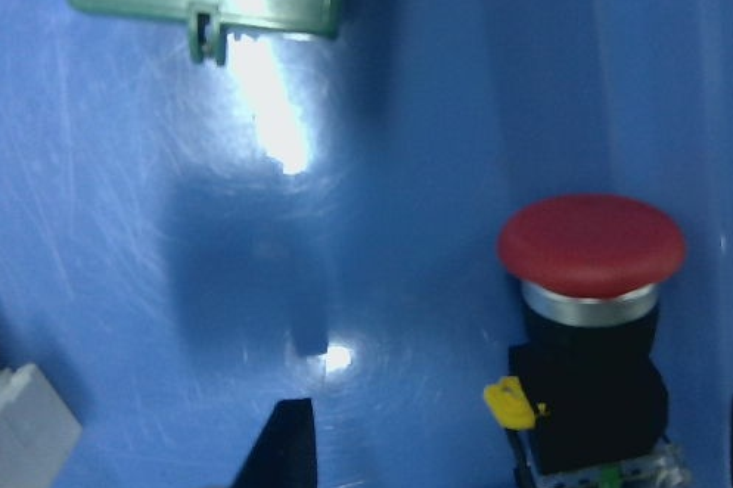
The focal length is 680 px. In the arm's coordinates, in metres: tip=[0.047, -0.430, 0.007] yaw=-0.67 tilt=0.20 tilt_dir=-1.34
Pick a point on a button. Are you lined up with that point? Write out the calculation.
Button: at (592, 254)
Going straight down, the gripper lands at: (517, 411)
Error right in the image ≈ 0.012 m
Error up in the image ≈ 0.043 m
Image right, in the arm's axes = (cos(yaw), sin(yaw)) = (cos(-0.67), sin(-0.67)) = (0.784, -0.621)
Image up, in the arm's axes = (-sin(yaw), cos(yaw)) = (0.621, 0.784)
Move = error right × image right + error up × image up = 0.012 × (0.784, -0.621) + 0.043 × (0.621, 0.784) = (0.036, 0.026) m
New position = tip + move = (0.047, -0.430) + (0.036, 0.026) = (0.083, -0.404) m
Length of the move = √(0.036² + 0.026²) = 0.044 m
Lined up (within 0.02 m)? 0.044 ≥ 0.02, so no
